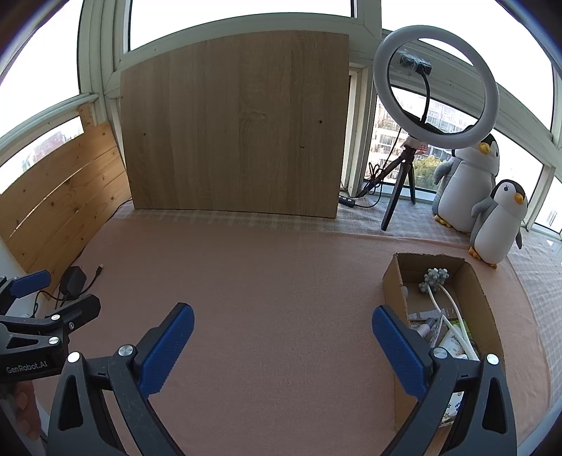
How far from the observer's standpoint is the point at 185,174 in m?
0.469

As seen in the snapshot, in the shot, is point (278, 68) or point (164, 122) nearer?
point (278, 68)

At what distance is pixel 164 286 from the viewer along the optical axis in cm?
34.6

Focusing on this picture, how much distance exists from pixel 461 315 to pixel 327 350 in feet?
0.792

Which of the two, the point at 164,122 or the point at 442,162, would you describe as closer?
the point at 164,122

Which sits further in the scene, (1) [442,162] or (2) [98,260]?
(1) [442,162]

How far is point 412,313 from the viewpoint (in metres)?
0.280

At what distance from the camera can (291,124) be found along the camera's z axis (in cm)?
37.8

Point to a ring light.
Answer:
[436, 87]

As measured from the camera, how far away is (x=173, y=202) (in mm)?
518

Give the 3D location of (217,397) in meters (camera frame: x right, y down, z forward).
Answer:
(-0.078, 0.193, 0.215)

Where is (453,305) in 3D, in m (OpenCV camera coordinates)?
(0.281, 0.100, 0.260)

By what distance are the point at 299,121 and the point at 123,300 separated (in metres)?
0.475

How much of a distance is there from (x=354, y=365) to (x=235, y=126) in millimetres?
469

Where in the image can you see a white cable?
(458, 335)

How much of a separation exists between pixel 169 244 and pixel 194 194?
14.4 centimetres

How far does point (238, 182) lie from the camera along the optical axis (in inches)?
18.33

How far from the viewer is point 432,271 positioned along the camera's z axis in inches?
10.93

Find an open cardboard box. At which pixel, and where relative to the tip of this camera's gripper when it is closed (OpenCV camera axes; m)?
[393,277], offset (0.163, 0.013, 0.154)

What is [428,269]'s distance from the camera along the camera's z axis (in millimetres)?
288
